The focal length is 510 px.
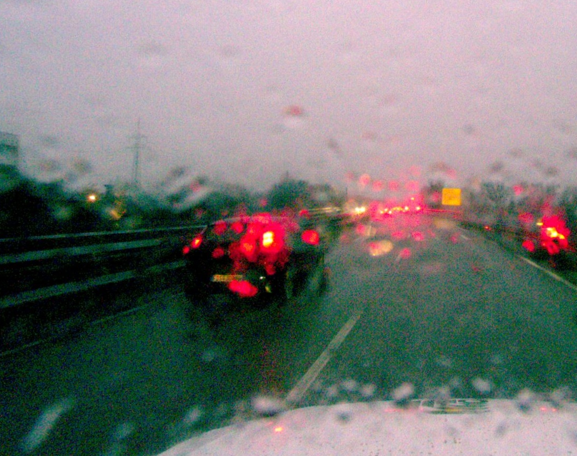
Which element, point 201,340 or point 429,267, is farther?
point 429,267

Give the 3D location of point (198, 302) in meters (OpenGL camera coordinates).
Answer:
(-1.07, -0.97, -7.43)

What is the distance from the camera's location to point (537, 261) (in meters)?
12.1

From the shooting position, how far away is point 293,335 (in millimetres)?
6643

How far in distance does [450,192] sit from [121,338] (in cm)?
6355

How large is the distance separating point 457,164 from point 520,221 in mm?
13788

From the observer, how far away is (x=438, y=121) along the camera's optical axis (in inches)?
2568

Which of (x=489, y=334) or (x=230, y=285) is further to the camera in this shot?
(x=230, y=285)

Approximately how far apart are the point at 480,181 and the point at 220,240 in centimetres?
6320

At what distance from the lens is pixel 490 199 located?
6425 cm

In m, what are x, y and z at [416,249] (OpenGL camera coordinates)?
(17.32, -2.93, -67.34)

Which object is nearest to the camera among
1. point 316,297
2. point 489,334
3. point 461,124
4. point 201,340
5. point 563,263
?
point 489,334

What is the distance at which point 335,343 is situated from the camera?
6198mm

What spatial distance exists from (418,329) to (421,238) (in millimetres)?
62978

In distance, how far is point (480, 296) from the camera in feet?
26.8

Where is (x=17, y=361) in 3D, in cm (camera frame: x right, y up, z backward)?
(-261, -133, -633)

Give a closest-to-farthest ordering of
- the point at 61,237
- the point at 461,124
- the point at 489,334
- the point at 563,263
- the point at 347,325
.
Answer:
the point at 489,334 < the point at 347,325 < the point at 61,237 < the point at 563,263 < the point at 461,124

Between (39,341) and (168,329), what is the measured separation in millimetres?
1370

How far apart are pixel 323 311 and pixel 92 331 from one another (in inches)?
115

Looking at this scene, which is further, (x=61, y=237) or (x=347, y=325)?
(x=61, y=237)

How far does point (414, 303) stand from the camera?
783cm

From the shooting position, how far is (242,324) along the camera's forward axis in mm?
7495

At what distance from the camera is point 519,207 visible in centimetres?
6875
